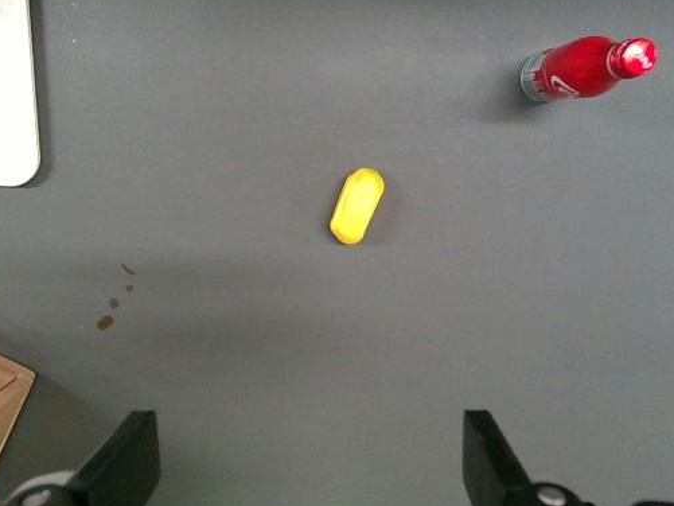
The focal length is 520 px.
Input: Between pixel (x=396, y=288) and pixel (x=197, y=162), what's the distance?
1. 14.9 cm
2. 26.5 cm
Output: 2.
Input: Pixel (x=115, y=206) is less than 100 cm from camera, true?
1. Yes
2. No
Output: 1.
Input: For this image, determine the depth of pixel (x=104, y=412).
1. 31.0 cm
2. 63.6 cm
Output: 2.
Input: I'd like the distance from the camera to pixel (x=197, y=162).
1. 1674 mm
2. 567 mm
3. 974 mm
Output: 2.
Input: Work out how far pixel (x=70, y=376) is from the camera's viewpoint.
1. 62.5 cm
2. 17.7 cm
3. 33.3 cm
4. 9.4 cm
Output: 1.
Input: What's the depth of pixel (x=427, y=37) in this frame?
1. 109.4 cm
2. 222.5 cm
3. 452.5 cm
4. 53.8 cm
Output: 4.
